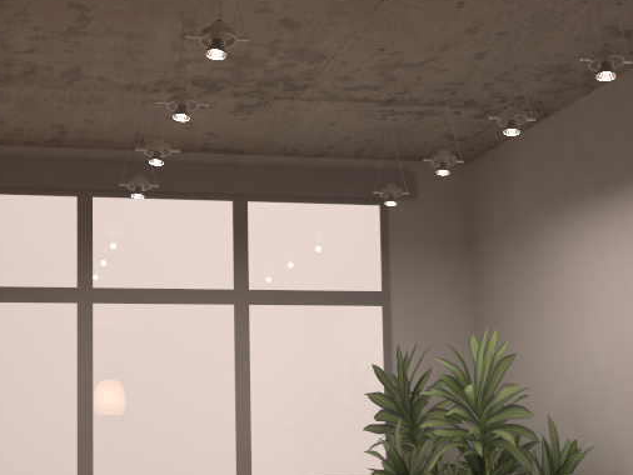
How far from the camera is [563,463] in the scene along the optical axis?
5674 mm

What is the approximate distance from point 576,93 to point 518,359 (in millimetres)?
1708

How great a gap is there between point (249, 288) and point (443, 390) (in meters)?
1.84

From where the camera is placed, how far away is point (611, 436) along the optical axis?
590 cm

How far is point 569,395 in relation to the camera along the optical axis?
20.8 feet

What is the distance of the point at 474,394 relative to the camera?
5782 mm

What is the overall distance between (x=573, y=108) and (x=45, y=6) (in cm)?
312

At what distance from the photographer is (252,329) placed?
7.20 meters

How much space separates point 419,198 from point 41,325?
8.86 feet

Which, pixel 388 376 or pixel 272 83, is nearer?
pixel 272 83

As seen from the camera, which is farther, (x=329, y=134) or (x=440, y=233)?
(x=440, y=233)

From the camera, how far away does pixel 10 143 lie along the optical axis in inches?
272

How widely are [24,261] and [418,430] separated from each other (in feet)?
8.90

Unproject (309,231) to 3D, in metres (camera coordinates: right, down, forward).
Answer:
(-0.05, -0.03, 7.43)

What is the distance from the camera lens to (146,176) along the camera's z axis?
7.14 m

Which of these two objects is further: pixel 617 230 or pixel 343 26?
pixel 617 230

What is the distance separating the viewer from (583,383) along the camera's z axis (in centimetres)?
619

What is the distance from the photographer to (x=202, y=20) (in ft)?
16.3

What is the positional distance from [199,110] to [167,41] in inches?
45.0

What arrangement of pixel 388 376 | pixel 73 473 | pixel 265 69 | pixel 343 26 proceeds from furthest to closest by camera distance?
pixel 388 376
pixel 73 473
pixel 265 69
pixel 343 26

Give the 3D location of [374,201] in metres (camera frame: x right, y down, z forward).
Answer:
(0.39, -0.24, 7.58)

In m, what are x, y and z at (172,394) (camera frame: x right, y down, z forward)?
(-0.93, 1.01, 6.99)

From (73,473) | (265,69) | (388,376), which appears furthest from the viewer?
(388,376)
